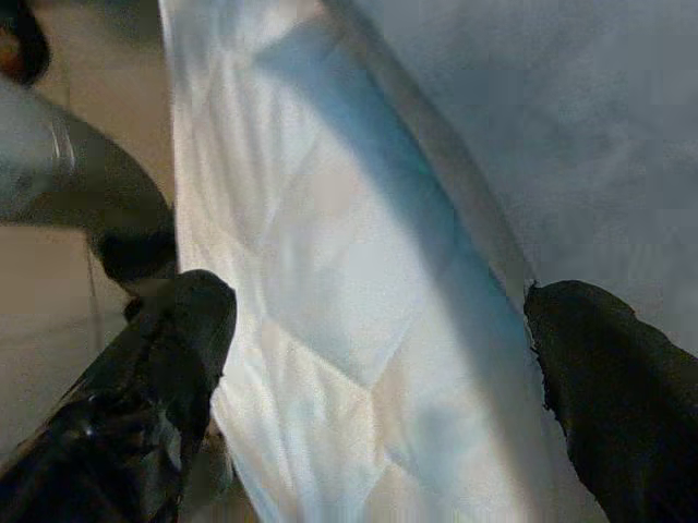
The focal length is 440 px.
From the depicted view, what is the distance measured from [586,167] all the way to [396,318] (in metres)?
0.129

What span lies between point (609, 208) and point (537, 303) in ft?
0.118

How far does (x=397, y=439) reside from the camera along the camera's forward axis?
0.707 ft

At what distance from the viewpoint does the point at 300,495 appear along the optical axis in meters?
0.226

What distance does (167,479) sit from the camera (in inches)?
2.62

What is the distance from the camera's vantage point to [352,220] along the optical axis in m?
0.245

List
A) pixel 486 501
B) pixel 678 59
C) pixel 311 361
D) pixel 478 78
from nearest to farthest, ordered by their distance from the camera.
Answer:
pixel 678 59 → pixel 478 78 → pixel 486 501 → pixel 311 361

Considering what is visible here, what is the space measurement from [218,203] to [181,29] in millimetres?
161

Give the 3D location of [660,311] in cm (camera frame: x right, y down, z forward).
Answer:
(7.5, 1.2, 10.7)

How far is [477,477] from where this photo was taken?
0.200 m

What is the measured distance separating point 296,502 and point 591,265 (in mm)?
185

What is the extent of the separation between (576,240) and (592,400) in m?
0.058

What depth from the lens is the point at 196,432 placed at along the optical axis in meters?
0.076

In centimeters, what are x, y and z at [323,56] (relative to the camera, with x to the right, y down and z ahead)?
(-1.6, -12.4, 27.1)

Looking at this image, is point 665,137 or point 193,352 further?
point 665,137

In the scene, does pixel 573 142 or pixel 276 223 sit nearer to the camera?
pixel 573 142

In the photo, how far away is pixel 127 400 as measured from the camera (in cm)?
6.1

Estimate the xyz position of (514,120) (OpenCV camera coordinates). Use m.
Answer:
(0.048, -0.041, 0.130)

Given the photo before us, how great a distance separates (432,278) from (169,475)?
17.6 centimetres

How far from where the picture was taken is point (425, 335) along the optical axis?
22.1 centimetres

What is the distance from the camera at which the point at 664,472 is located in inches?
2.42

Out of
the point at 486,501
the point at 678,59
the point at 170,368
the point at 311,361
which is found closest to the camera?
the point at 170,368

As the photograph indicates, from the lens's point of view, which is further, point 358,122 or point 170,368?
point 358,122
